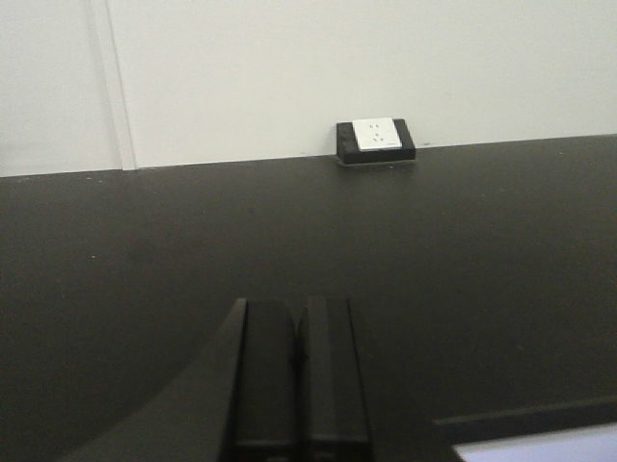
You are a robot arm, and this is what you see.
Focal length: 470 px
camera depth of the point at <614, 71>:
101.7 cm
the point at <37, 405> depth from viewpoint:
35.7 cm
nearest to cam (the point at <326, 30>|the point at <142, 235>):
the point at <142, 235>
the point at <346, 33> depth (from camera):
92.5 cm
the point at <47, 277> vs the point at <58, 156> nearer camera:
the point at <47, 277>
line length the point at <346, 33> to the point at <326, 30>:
4.0 cm
